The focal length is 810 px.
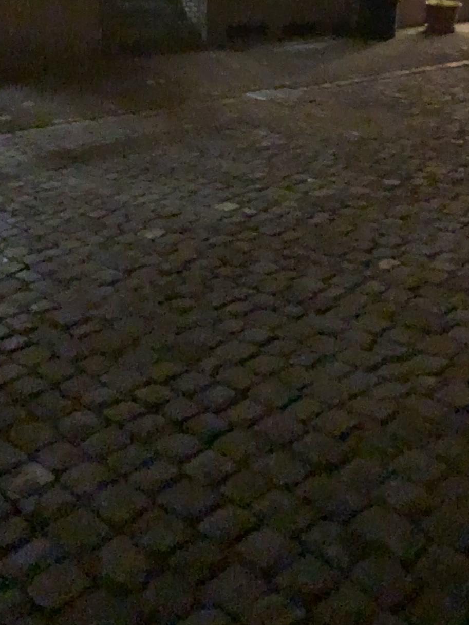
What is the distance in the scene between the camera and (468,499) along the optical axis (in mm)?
2062

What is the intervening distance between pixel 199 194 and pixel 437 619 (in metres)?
3.31

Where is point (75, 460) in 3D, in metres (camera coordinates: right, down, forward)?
(-0.44, 0.41, 2.34)

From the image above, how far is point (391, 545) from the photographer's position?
193cm

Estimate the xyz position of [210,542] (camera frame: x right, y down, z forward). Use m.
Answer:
(-0.06, 0.55, 2.00)

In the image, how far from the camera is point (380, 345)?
9.35 ft

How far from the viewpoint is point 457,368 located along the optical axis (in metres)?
2.67

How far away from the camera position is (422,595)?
70.6 inches

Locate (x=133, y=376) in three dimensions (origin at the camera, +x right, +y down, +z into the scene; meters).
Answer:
(-0.34, 0.21, 2.76)

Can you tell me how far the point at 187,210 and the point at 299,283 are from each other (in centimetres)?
124

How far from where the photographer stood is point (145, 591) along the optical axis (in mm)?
1870

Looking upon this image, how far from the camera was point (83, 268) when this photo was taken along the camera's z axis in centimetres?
374

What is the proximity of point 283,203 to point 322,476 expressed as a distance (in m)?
2.51

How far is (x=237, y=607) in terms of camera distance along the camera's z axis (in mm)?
1807

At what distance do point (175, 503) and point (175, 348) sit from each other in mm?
863

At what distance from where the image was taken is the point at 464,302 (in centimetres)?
313
